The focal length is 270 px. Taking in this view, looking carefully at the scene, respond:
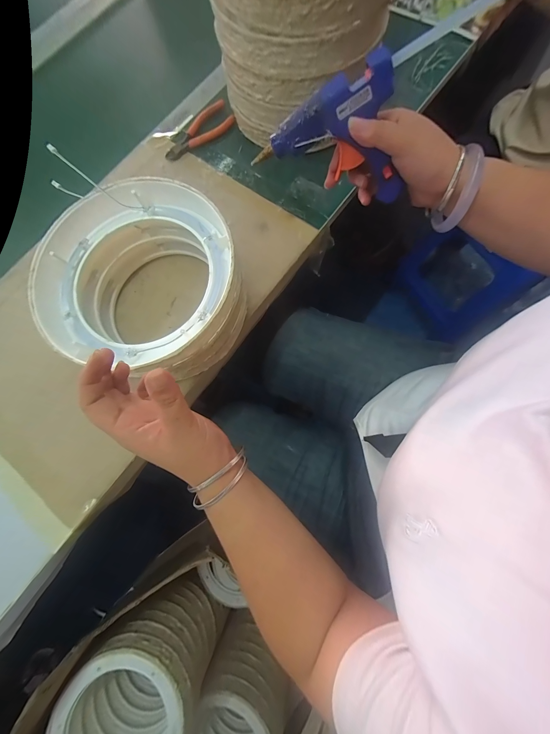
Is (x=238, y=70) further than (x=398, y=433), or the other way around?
(x=238, y=70)

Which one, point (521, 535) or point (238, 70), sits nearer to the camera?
point (521, 535)

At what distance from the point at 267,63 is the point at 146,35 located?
1.717 ft

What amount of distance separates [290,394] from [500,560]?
0.38 m

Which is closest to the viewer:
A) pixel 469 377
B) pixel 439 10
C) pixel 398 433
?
pixel 469 377

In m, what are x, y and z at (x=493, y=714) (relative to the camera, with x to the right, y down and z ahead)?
(0.089, 0.142, 0.109)

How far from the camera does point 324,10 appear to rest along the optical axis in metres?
0.27

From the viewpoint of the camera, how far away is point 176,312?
367mm

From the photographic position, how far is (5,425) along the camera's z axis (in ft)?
1.08

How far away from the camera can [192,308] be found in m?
0.36

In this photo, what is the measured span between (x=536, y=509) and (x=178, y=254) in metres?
0.43

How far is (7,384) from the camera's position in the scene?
0.35m

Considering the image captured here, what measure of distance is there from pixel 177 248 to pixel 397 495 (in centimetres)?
38.4

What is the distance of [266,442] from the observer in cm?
41.0

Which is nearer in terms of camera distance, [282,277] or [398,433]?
[398,433]

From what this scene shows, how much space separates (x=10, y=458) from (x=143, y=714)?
57.4cm

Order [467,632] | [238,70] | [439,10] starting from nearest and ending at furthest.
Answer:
[467,632] < [238,70] < [439,10]

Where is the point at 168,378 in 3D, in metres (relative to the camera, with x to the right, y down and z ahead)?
(-0.066, 0.007, 0.167)

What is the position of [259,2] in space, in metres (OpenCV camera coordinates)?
(-0.015, -0.365, 0.268)

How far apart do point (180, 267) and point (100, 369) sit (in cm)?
23.5

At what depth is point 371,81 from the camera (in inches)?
8.48

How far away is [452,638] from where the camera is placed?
12.9 cm

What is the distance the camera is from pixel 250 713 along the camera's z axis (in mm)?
533
